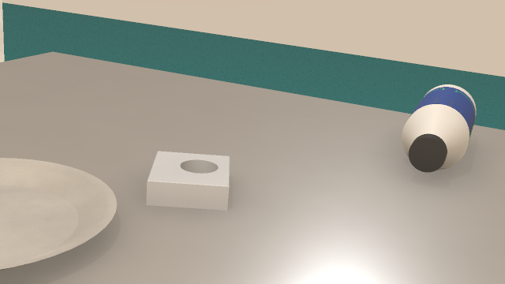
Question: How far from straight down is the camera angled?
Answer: 72°

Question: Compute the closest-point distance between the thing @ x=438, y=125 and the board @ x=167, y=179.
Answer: 5.9 in

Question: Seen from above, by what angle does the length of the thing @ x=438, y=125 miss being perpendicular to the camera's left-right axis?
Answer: 20°

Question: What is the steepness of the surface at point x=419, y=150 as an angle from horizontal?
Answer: 90°

